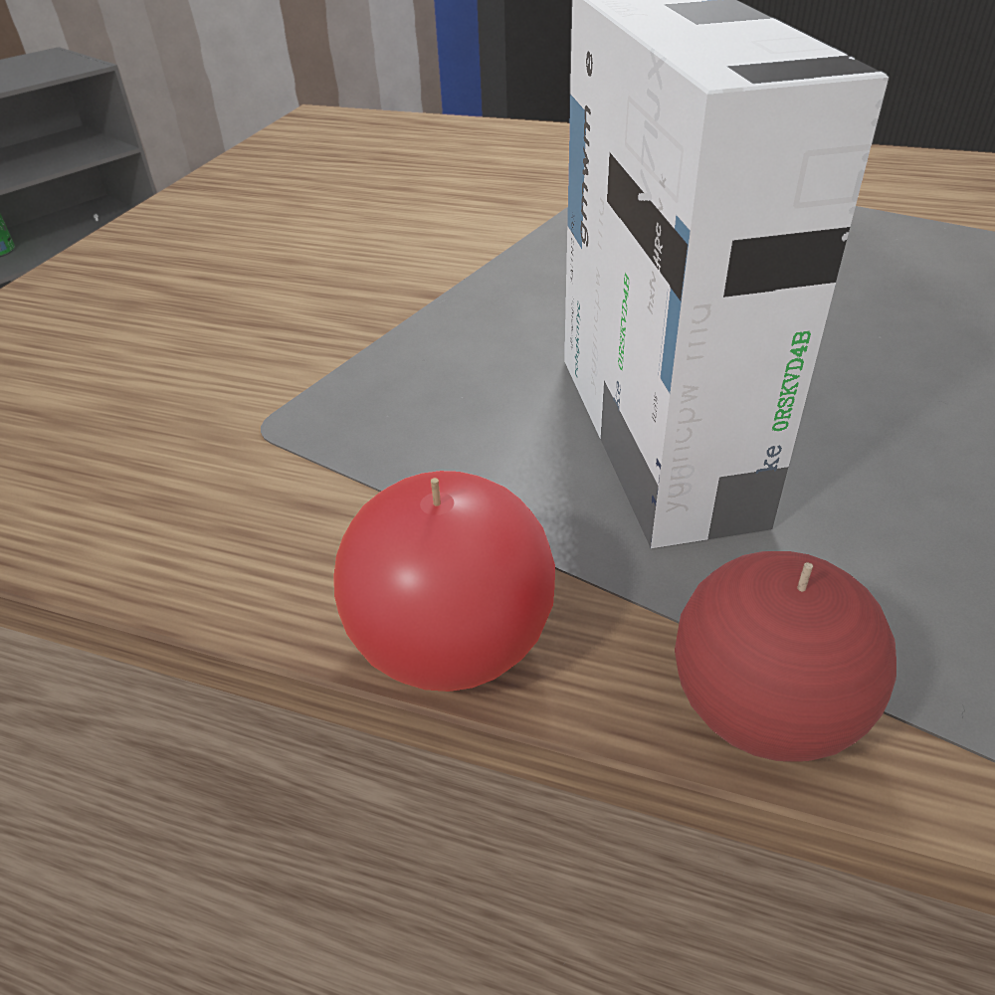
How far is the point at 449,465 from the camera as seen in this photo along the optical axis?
1.346 ft

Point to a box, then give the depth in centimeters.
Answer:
[704,246], 27.0 centimeters

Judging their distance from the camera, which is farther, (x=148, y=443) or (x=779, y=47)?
(x=148, y=443)

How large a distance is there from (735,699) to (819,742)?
0.092 ft

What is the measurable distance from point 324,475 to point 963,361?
359 mm

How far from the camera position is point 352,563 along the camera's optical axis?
0.910 ft

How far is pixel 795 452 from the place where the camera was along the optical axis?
408mm

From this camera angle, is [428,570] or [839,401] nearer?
[428,570]

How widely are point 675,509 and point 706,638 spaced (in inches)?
3.78

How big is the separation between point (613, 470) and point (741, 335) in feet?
0.395

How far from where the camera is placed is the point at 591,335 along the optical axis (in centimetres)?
40.8

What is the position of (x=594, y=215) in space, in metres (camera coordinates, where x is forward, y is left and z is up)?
(0.372, -0.044, 0.128)

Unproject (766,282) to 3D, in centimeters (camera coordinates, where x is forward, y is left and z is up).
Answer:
(28.3, -9.3, 7.4)

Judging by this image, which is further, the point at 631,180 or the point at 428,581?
the point at 631,180

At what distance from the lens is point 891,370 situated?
0.460 m

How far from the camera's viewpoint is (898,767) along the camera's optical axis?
0.921 ft

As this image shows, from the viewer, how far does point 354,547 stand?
28.0 cm

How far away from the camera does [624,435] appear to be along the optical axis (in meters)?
0.376
